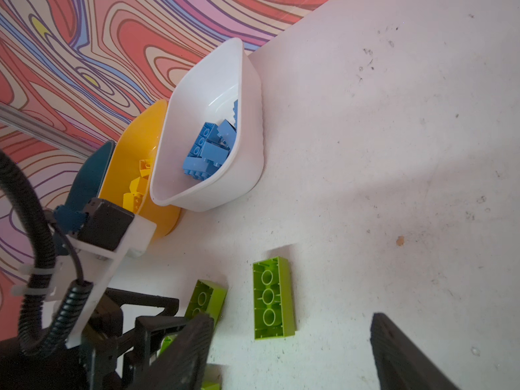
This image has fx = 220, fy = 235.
i need to know: does the yellow tub seen at 137,144 go farther from the camera or closer to the camera when it's moved to the green brick seen at 274,324?

Closer.

Someone wants to drag the yellow tub seen at 137,144 to the green brick seen at 274,324. Do they drag it right or left in the picture?

Right.

Based on the photo, is the green brick seen at 274,324 narrow enough to grip with fingers that open to 7 centimetres?

Yes.

Which direction in the image, down or up, should the yellow tub seen at 137,144 be moved toward the green brick seen at 274,324?

Down.

